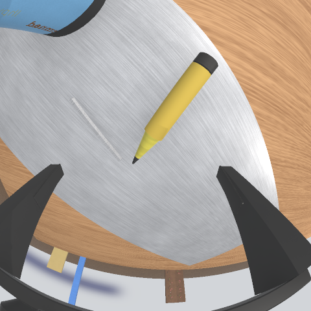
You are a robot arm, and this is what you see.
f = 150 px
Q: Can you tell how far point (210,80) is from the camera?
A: about 9.2 cm
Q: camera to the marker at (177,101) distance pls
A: about 8.6 cm
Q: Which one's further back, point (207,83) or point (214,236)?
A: point (214,236)
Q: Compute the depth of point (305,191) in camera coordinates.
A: about 16.0 cm
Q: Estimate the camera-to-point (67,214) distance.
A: about 17.1 cm
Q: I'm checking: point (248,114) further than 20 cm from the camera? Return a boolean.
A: false
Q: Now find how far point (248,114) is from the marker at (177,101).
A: about 6.7 cm
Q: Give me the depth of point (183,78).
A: about 8.2 cm
